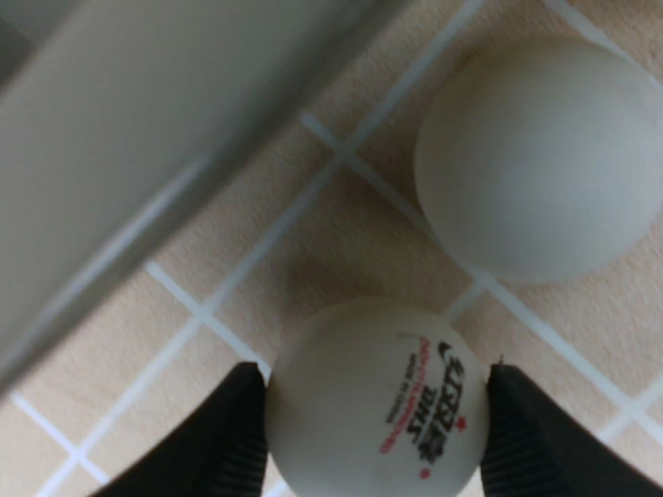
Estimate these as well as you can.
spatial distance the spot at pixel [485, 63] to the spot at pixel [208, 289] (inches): 3.0
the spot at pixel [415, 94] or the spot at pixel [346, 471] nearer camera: spot at pixel [346, 471]
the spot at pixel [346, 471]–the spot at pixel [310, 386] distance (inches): 0.6
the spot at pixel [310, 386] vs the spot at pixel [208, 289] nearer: spot at pixel [310, 386]
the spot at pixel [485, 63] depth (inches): 3.7
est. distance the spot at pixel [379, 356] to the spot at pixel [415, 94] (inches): 2.2
